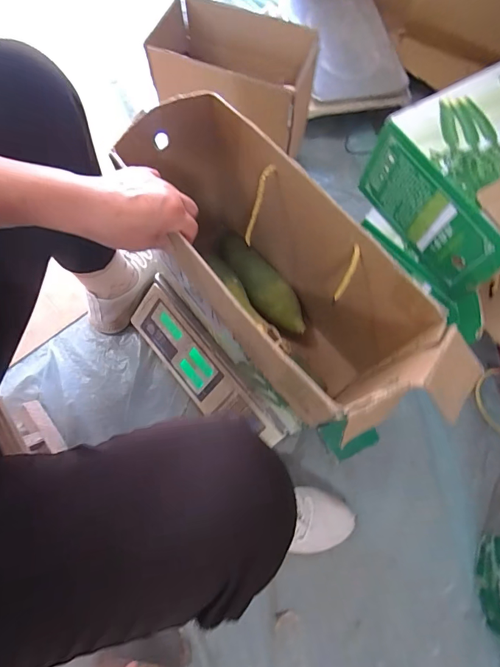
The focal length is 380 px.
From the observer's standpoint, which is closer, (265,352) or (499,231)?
(265,352)

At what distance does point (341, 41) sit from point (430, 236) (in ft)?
2.059

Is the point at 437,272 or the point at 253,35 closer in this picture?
the point at 437,272

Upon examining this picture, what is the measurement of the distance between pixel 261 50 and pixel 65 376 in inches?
27.30

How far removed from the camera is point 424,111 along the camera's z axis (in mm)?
548

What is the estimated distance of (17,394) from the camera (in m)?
0.665

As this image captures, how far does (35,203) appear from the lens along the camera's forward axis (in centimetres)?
29.9

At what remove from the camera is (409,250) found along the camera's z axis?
0.639 m

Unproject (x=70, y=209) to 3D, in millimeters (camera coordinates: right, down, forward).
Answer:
(-146, -101, 310)

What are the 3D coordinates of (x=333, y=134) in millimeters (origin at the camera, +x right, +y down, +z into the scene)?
(196, -467, 894)

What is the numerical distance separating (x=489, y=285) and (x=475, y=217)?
0.146 m

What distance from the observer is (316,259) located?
0.489 metres

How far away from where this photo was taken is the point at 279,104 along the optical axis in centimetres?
63.9

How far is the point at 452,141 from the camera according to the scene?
0.521 metres

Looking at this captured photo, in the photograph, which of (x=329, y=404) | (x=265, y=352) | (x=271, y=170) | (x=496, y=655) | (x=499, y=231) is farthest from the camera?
(x=496, y=655)

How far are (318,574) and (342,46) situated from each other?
1093 millimetres

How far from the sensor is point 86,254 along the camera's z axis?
512mm

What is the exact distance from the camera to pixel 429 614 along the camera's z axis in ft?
1.944

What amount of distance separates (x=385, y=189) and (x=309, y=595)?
2.127ft

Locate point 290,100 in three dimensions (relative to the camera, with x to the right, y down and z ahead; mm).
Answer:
(67, -387, 629)

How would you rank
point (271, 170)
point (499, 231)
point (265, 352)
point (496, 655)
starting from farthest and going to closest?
point (496, 655) → point (499, 231) → point (271, 170) → point (265, 352)

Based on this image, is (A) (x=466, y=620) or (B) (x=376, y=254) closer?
(B) (x=376, y=254)

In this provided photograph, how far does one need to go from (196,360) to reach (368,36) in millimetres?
889
